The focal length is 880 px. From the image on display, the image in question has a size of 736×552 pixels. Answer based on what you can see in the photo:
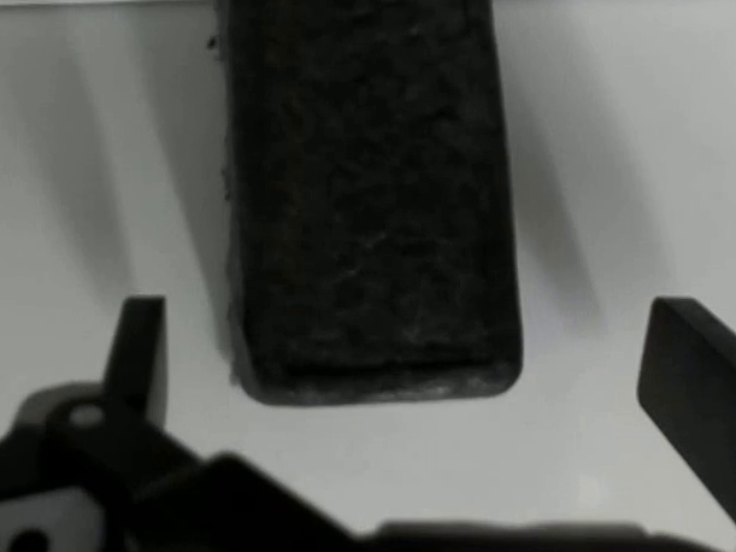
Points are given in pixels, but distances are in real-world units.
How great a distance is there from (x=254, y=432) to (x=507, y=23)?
0.110 metres

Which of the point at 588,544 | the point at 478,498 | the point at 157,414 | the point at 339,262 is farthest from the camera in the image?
the point at 478,498

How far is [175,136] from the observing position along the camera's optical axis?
0.192 meters

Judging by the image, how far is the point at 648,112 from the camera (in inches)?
8.26

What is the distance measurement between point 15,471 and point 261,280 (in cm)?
5.7

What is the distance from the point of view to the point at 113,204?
18.7cm

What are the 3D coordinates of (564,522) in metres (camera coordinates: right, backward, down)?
(0.038, -0.186, 0.049)

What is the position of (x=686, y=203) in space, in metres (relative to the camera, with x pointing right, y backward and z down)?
(0.068, -0.206, -0.016)

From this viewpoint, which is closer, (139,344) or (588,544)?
(588,544)

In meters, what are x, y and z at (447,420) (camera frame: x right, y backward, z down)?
(0.016, -0.188, 0.029)

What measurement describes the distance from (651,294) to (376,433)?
0.217ft

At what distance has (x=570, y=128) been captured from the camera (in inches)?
8.10

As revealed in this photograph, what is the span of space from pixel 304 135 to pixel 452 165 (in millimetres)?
27

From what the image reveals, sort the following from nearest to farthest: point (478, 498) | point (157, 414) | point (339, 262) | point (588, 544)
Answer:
point (588, 544) → point (157, 414) → point (339, 262) → point (478, 498)

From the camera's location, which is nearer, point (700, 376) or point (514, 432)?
point (700, 376)

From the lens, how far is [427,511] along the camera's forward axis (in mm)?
184

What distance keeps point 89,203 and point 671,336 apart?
0.117 m

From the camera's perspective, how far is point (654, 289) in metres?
0.200

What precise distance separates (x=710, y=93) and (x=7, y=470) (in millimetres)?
175

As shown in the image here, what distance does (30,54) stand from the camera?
0.192 meters

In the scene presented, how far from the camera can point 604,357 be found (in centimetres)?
19.5

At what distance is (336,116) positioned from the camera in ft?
0.512

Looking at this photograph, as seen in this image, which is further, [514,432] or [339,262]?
[514,432]
